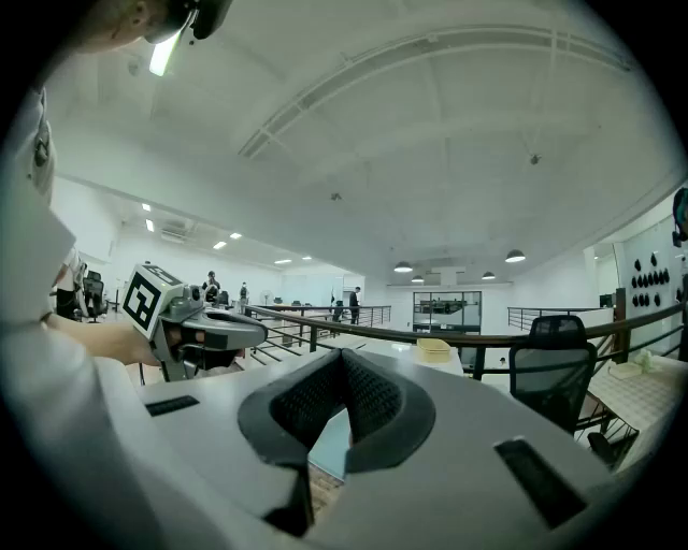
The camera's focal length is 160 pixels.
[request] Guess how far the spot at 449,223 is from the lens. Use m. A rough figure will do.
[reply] about 3.8 meters
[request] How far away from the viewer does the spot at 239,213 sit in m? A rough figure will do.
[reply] about 2.4 meters
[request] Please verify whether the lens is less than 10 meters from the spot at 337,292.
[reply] yes
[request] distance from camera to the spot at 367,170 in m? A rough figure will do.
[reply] about 2.7 meters
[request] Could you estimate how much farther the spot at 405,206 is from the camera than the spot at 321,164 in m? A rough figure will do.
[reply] about 0.9 meters
